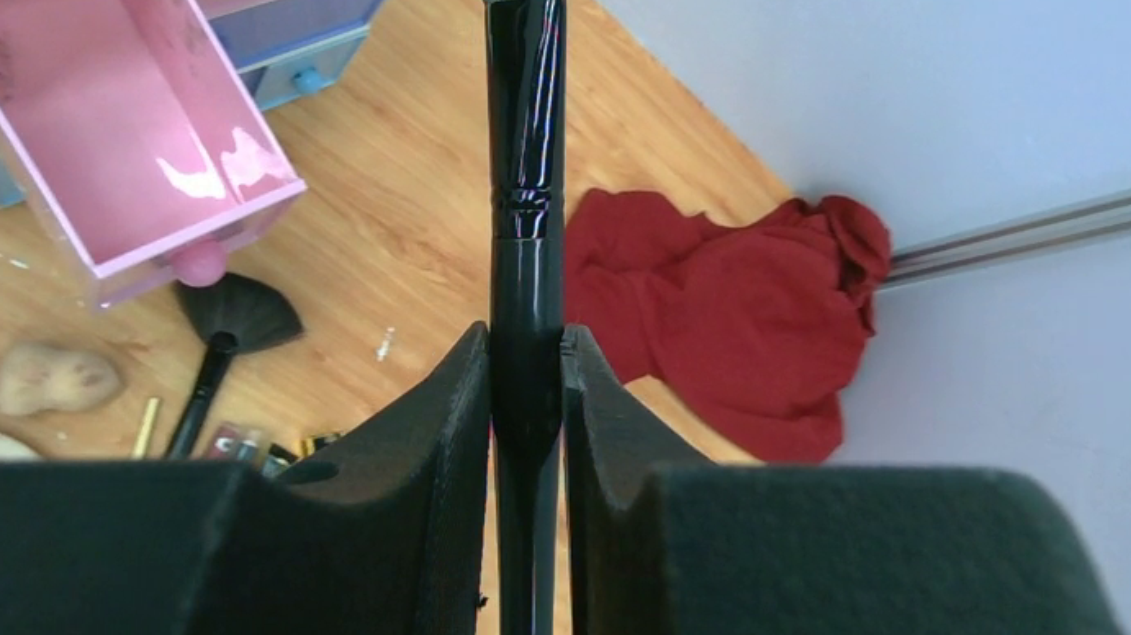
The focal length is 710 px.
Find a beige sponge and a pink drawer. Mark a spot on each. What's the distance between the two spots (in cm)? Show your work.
Beige sponge: at (53, 378), depth ≈ 36.5 cm
Pink drawer: at (103, 103), depth ≈ 29.1 cm
Difference across the image ≈ 14.9 cm
Depth difference = 36.5 − 29.1 = 7.4 cm
Total distance = √(difference across the image² + depth difference²) = √(14.9² + 7.4²) = 16.6 cm
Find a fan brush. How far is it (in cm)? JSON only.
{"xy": [225, 313], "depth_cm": 43.9}
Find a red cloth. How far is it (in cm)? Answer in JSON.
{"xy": [742, 316], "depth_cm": 68.1}
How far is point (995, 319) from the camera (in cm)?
67.7
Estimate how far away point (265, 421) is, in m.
0.447
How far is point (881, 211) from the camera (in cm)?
76.9
